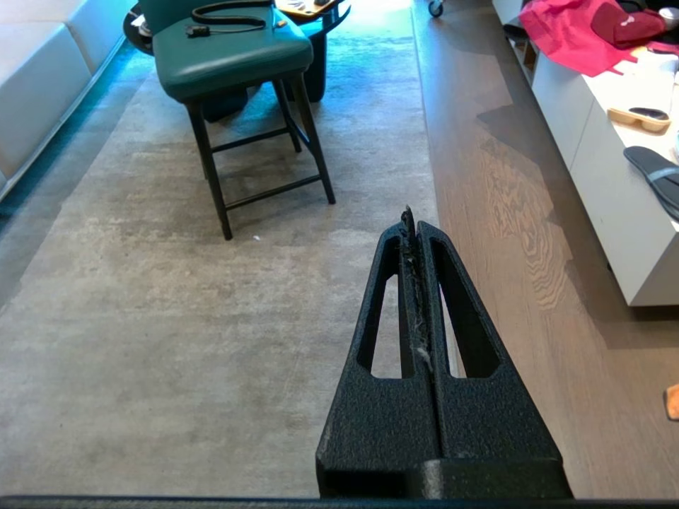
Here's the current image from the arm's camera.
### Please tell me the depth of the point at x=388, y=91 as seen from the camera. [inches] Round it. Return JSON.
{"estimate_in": 87}

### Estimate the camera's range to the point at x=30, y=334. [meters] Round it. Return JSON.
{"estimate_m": 1.48}

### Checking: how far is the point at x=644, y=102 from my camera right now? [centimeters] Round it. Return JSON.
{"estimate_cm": 119}

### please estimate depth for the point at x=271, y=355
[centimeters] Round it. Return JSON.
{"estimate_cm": 133}

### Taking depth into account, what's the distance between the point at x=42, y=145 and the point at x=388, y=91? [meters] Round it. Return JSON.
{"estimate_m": 1.51}

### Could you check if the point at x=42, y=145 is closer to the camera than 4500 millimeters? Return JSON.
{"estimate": true}

